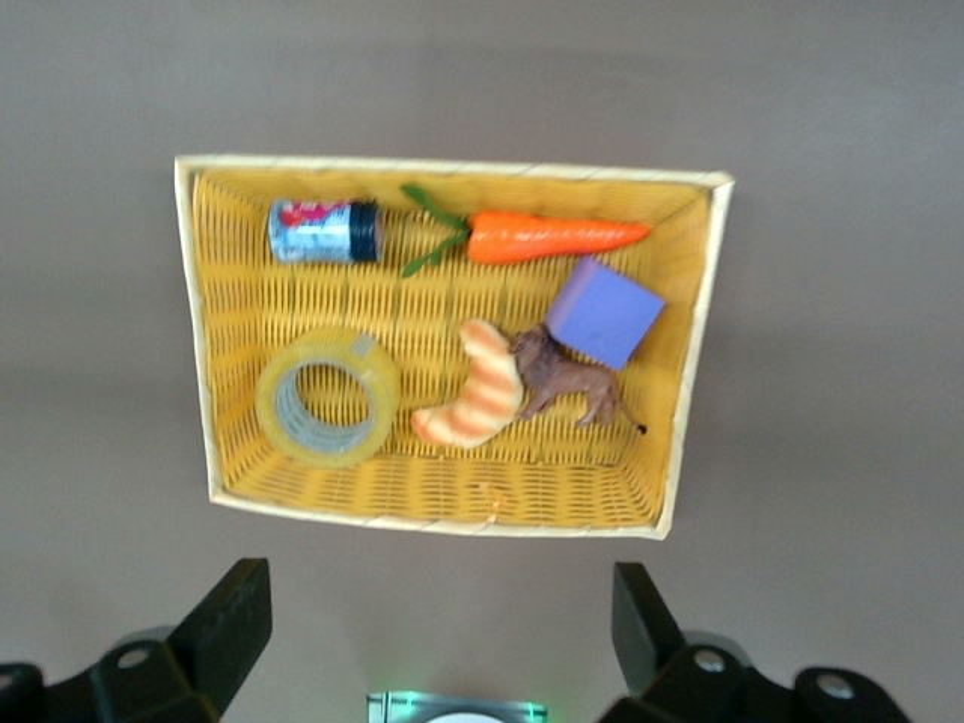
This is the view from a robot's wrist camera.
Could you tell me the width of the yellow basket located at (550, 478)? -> 38.2 centimeters
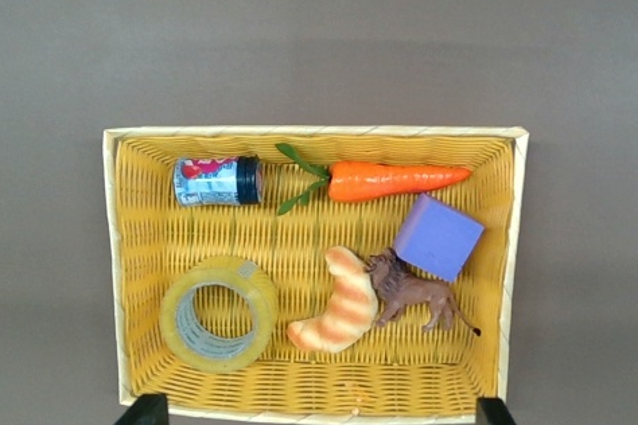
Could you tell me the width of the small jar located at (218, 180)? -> 4.2 centimeters
